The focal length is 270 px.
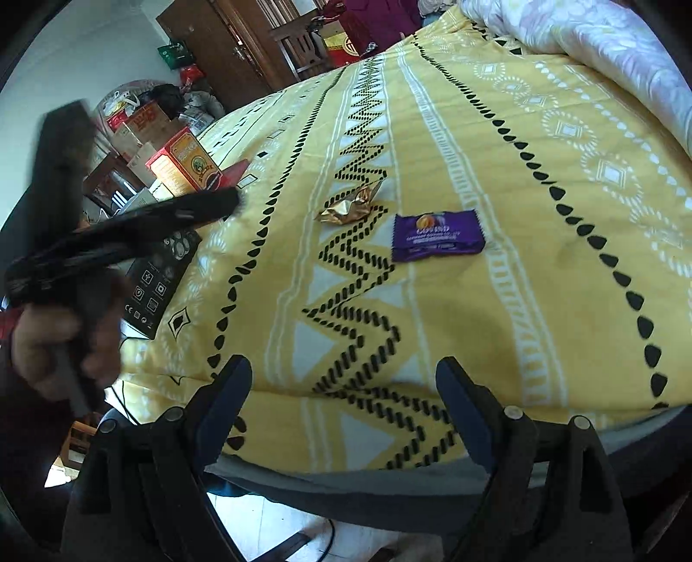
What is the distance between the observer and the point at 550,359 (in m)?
0.106

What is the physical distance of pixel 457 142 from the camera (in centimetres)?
26.9

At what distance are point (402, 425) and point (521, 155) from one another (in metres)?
0.285

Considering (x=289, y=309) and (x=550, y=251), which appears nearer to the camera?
(x=550, y=251)

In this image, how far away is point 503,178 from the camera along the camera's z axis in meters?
0.210

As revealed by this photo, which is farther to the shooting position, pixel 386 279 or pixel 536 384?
pixel 386 279

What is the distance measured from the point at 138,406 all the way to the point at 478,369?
1.227 feet

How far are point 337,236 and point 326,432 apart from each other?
173mm

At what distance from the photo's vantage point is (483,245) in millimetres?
179

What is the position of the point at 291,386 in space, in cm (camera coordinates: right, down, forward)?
(-3.6, 6.6, 16.5)

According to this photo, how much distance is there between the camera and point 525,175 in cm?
20.0

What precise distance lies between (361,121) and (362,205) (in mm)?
271

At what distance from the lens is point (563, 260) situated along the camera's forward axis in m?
0.137

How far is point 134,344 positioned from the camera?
0.281 metres

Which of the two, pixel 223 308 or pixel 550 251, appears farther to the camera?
pixel 223 308

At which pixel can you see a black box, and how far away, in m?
(162,281), 0.307 m

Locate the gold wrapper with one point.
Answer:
(353,205)

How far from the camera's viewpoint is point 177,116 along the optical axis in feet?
4.768

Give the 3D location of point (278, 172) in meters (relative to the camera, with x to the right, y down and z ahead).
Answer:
(-0.112, -0.191, 0.403)
